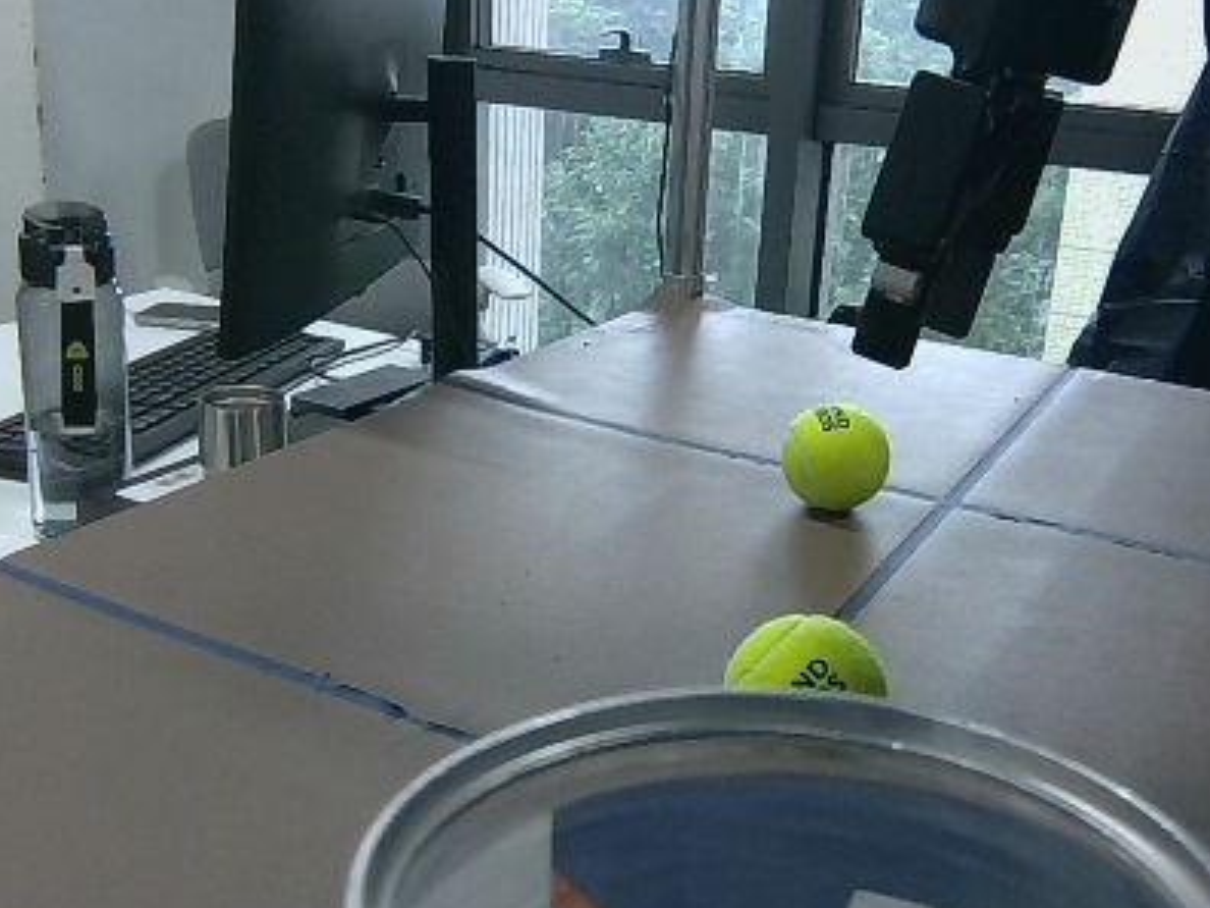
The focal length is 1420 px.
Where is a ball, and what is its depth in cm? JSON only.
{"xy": [811, 652], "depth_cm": 57.1}
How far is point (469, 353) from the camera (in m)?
1.251
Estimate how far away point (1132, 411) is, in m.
1.139
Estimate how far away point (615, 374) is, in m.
1.151
